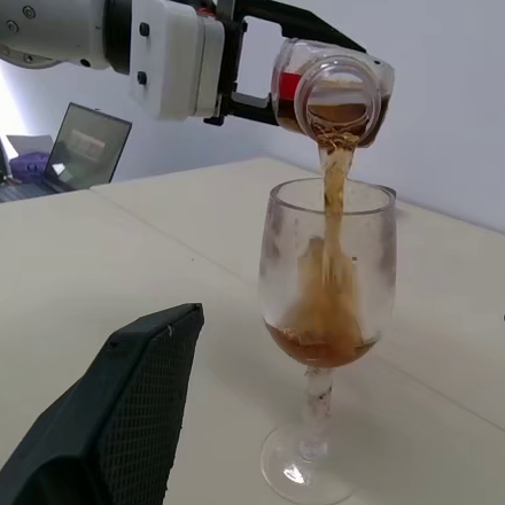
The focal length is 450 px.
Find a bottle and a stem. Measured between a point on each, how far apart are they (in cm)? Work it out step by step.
Bottle: pixel (329, 88), depth ≈ 19.5 cm
Stem: pixel (317, 413), depth ≈ 23.1 cm
Difference across the image ≈ 15.1 cm
Depth difference = 23.1 - 19.5 = 3.6 cm
Distance = sqrt(difference across the image^2 + depth difference^2) = sqrt(15.1^2 + 3.6^2) = 15.5 cm
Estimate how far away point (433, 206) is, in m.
0.693
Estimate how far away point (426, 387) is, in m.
0.336
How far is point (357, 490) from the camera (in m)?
0.254
